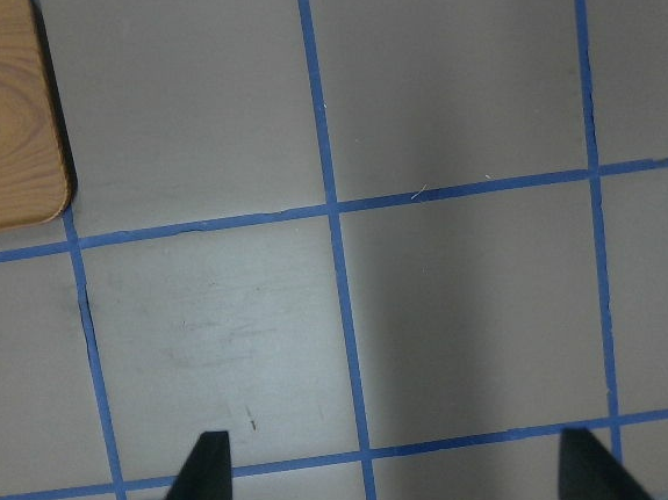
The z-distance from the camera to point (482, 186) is 48 centimeters.
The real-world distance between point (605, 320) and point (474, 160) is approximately 20 centimeters.
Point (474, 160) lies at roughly 48 centimeters from the camera.
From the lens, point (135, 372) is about 51 centimeters away.
